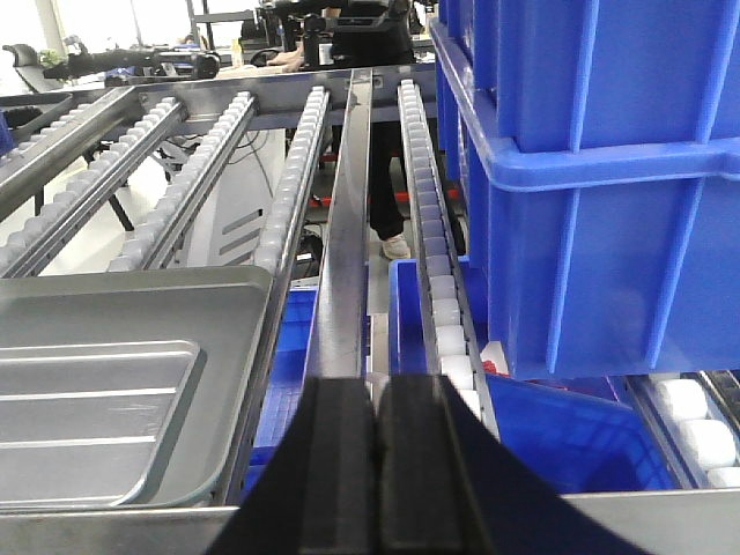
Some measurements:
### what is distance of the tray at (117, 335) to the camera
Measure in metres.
Roughly 0.457 metres.

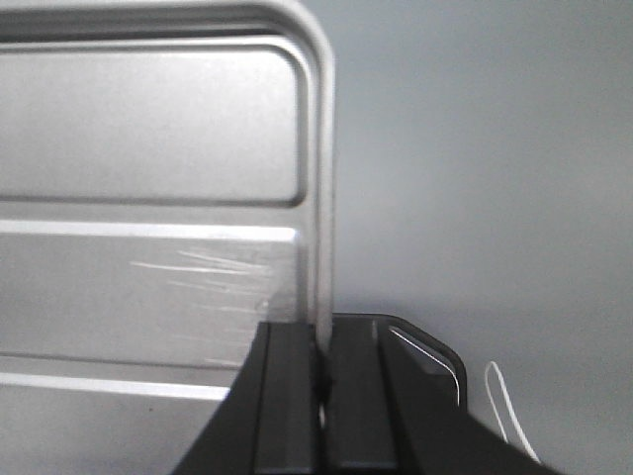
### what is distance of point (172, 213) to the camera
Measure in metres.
Roughly 0.134 metres.

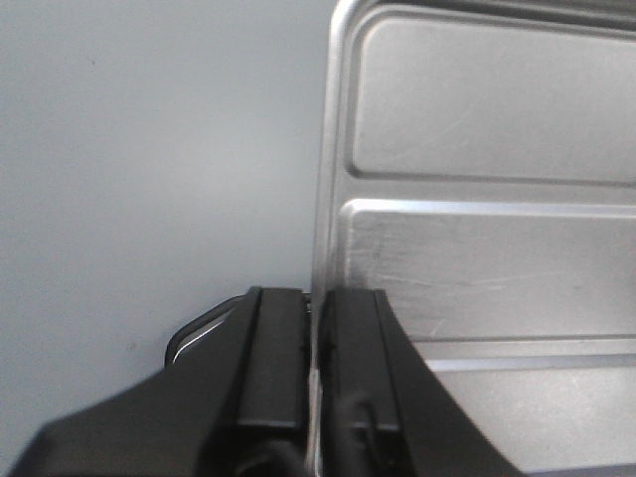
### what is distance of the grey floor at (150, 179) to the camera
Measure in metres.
Roughly 0.964 metres.

